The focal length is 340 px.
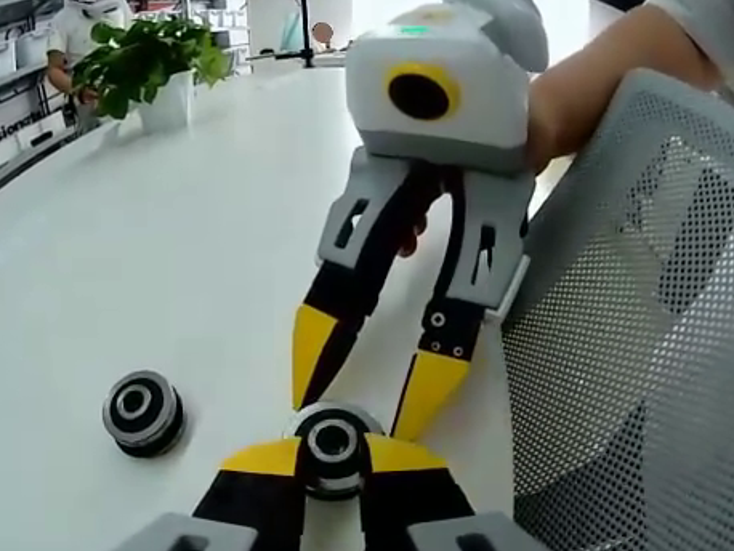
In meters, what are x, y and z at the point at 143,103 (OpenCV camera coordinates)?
(-0.479, -0.382, 0.552)

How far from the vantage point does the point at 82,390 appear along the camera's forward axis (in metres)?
0.142

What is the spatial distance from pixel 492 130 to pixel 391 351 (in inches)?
4.83

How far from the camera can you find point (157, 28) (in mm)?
473

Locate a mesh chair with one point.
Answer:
[673,377]

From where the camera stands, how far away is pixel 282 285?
8.64 inches

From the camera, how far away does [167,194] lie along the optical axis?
13.29 inches

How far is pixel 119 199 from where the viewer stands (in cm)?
34.2

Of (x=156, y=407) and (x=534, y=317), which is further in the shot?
(x=534, y=317)

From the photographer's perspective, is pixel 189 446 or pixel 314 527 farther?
pixel 189 446

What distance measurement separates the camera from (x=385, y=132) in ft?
0.440

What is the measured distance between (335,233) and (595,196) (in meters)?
0.163

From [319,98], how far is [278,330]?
0.727m

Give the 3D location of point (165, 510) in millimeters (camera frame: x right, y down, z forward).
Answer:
(-87, 104, 103)

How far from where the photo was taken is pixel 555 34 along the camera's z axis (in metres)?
3.394

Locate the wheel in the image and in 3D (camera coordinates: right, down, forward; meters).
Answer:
[332,444], at (-0.013, 0.069, 0.126)

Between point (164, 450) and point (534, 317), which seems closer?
point (164, 450)

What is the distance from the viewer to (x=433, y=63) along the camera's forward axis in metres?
0.097

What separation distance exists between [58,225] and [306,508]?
0.454 metres
